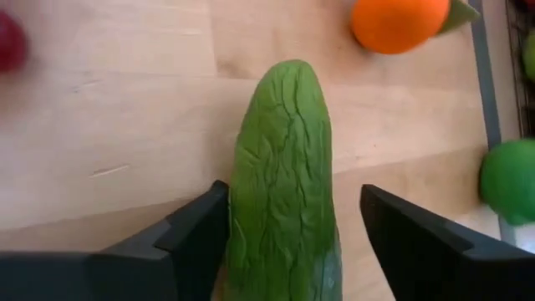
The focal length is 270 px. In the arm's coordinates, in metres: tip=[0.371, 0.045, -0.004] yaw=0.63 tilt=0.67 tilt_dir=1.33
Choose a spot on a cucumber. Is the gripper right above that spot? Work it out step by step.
Cucumber: pixel (284, 184)
Where the gripper would land: (294, 200)
Gap right in the image ≈ -0.021 m
Gap up in the image ≈ 0.008 m
Image right, in the arm's axes = (cos(yaw), sin(yaw)) = (cos(0.63), sin(0.63)) = (0.808, 0.589)
Image up, in the arm's axes = (-sin(yaw), cos(yaw)) = (-0.589, 0.808)
Move = gap right · image right + gap up · image up = -0.021 · (0.808, 0.589) + 0.008 · (-0.589, 0.808) = (-0.022, -0.006) m
Target = tip + move = (0.371, 0.045) + (-0.022, -0.006) = (0.349, 0.039) m
Length of the move = √((-0.022)² + (-0.006)²) = 0.023 m
Lined up (within 0.02 m)? 0.023 ≥ 0.02, so no
